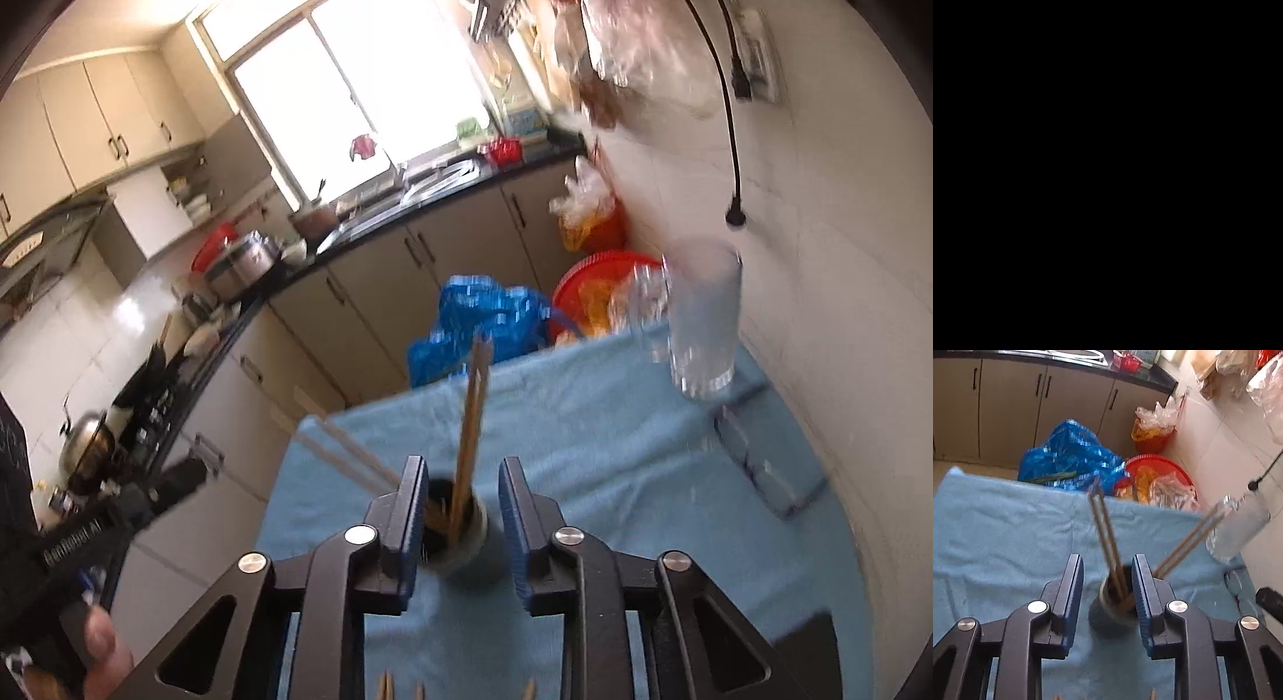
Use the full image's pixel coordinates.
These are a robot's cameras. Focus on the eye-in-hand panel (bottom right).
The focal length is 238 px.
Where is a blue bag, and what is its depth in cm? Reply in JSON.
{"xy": [1071, 458], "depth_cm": 79.9}
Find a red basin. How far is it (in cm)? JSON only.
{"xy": [1161, 477], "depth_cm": 93.3}
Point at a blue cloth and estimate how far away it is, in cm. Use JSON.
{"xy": [987, 544], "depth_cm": 35.4}
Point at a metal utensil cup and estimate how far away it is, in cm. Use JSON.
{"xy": [1110, 611], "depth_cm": 26.3}
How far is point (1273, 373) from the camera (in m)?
0.43
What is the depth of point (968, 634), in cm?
5.7
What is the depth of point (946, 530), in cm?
33.9
